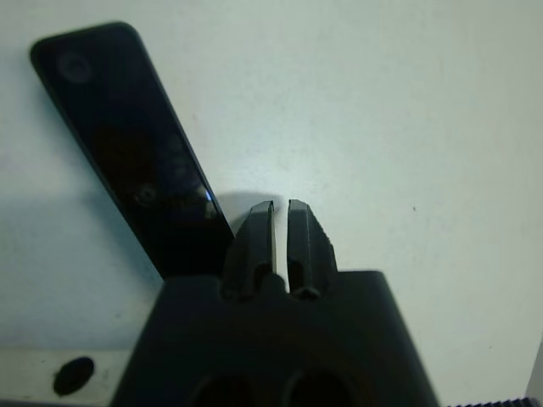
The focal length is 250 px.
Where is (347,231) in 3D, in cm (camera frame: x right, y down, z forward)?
(3.9, 0.8, 14.5)

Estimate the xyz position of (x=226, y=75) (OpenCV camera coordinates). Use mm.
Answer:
(-21, -55, 97)

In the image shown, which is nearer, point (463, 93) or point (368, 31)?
point (368, 31)

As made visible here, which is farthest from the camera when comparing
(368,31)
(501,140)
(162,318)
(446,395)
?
(446,395)

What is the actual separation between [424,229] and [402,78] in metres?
0.101

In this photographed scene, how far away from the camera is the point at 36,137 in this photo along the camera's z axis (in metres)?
0.075

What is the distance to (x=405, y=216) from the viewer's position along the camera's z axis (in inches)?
6.60

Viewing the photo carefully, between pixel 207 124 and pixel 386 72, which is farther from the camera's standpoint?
pixel 386 72

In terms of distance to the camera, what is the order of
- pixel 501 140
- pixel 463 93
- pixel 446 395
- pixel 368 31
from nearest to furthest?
pixel 368 31 → pixel 463 93 → pixel 501 140 → pixel 446 395

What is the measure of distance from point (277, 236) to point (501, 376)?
1.462ft

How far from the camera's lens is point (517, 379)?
39.9 cm

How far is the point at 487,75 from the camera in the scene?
182 mm

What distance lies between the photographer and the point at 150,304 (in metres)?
0.101

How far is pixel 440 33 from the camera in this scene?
0.492 feet

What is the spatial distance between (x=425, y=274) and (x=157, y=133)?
201mm

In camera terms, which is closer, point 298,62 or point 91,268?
point 91,268

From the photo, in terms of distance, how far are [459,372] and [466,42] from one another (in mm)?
308

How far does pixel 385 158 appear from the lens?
14.8 centimetres

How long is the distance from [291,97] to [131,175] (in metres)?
0.073

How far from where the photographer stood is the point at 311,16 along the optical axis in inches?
4.30

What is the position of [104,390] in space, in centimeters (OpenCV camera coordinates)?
(-6.8, 6.7, 9.5)

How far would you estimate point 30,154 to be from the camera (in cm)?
7.5

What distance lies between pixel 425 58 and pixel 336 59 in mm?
68
